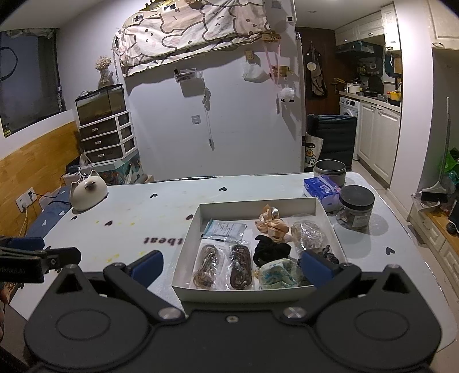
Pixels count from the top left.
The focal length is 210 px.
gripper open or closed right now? It's open, with a gap between the two black fingers.
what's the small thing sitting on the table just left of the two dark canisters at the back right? It's a small blue box.
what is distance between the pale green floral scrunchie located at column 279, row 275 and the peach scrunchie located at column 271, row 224 Roughly 16.5 centimetres.
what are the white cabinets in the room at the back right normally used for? They're normally used for storing kitchen things like dishes and food.
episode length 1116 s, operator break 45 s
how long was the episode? 1116 s
